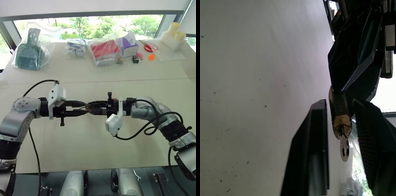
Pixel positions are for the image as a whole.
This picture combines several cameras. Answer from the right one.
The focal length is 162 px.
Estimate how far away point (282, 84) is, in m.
0.241
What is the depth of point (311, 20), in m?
0.440
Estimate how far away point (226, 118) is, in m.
0.142
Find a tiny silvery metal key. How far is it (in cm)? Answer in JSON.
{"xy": [344, 148], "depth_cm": 8.9}
